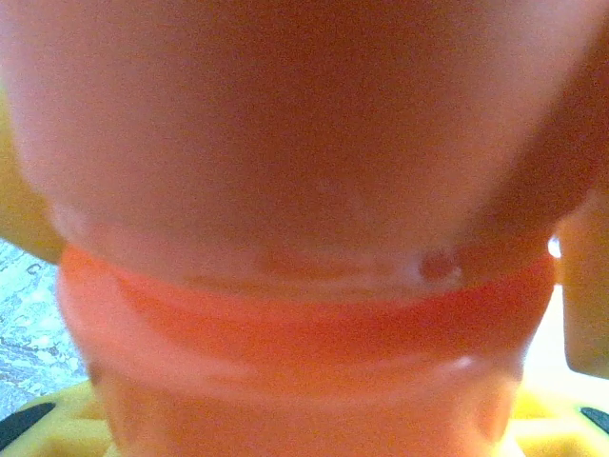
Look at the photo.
- How far from the camera would you say the surface at (x=25, y=365) is in cm? Round it.
- 30 centimeters
- How far from the camera would you say the surface at (x=55, y=328) is in cm? Round it.
- 33 centimeters
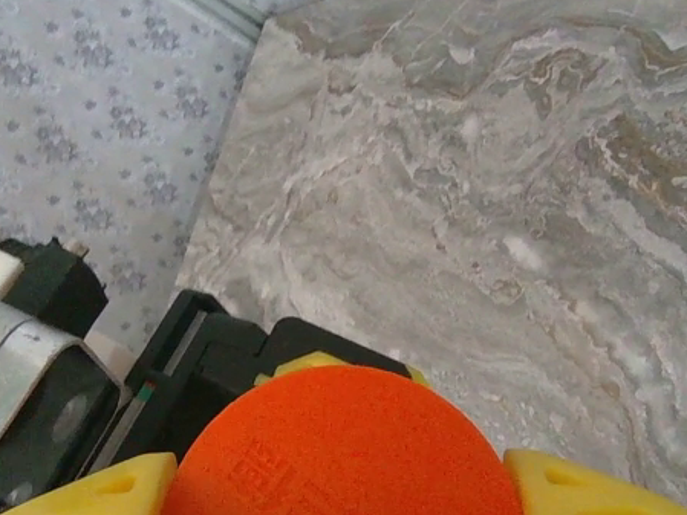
- How far from the camera would you say the surface at (x=124, y=75) is in cm? Round it.
- 69 centimeters
- How far from the camera would you say the surface at (x=182, y=95) is in cm? Round it.
- 74 centimeters
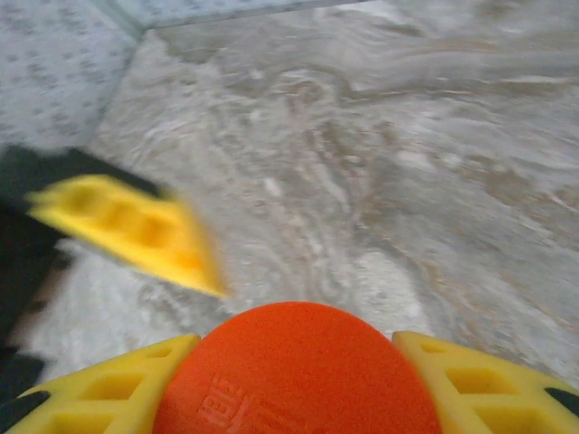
- How far from the camera would you say the surface at (x=358, y=368) is in cm? Round it.
- 6 centimeters
- How far from the camera would you say the surface at (x=502, y=355) is in cm? Round it.
- 25 centimeters
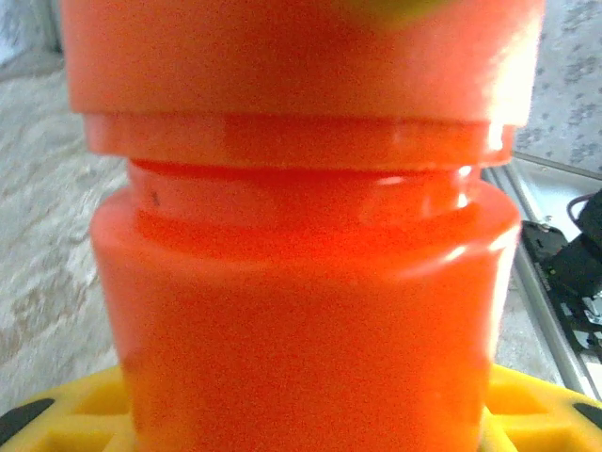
- How far from the camera would you say the surface at (x=38, y=74) is in cm? Round it.
- 50 centimeters
- How far from the camera would you say the surface at (x=42, y=258) is in cm? Round it.
- 32 centimeters
